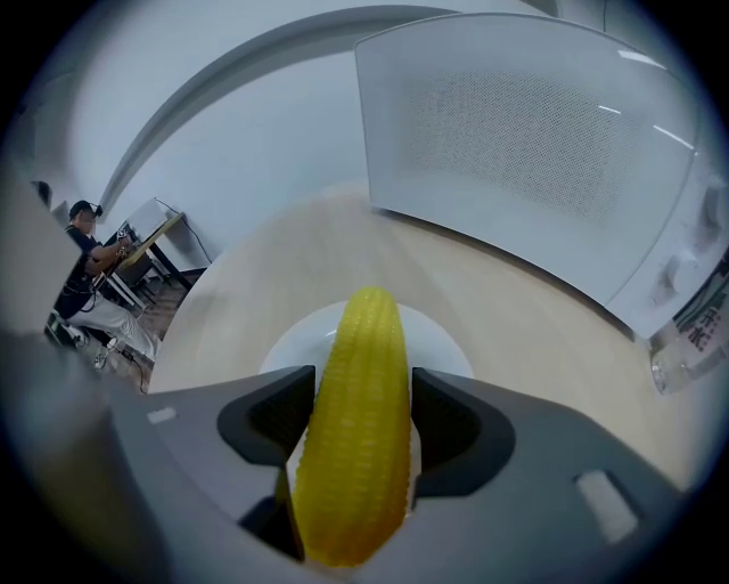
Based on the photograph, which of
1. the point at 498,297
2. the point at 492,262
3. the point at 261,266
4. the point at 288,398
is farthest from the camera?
the point at 261,266

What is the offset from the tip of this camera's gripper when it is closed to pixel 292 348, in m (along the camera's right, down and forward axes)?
(-0.053, -0.002, 0.024)

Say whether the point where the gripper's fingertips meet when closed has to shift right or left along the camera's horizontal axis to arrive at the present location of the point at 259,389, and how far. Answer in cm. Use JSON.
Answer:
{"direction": "left", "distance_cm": 3.2}

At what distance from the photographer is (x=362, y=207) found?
319 mm

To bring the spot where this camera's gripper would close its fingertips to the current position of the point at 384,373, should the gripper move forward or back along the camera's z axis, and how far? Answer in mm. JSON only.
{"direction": "back", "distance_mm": 28}

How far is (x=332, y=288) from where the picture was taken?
18.4 cm

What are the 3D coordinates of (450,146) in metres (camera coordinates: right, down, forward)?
(0.090, -0.147, 0.141)

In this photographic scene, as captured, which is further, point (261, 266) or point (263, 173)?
point (263, 173)

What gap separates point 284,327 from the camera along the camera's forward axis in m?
0.156

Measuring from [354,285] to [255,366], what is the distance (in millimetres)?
124

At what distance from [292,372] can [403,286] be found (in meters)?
0.131

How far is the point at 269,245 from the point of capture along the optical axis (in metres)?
0.266

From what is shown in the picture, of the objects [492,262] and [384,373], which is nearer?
[384,373]

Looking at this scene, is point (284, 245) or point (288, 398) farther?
point (284, 245)

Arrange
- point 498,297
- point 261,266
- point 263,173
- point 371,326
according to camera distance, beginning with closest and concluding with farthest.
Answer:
point 371,326 < point 498,297 < point 261,266 < point 263,173

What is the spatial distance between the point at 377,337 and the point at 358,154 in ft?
3.426

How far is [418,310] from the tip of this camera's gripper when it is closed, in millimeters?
78

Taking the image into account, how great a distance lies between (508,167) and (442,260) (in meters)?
0.122

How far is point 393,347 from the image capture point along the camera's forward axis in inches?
3.58

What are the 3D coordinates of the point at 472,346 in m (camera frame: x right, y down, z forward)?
(0.087, 0.049, 0.123)

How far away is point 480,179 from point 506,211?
44 mm

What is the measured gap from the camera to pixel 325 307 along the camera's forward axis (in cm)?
16.7

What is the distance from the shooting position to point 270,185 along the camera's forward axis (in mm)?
938

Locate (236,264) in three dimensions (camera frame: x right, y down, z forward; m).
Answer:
(-0.212, -0.036, 0.243)

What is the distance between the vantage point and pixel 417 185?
200mm

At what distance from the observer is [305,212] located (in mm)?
342

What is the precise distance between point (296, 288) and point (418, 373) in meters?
0.160
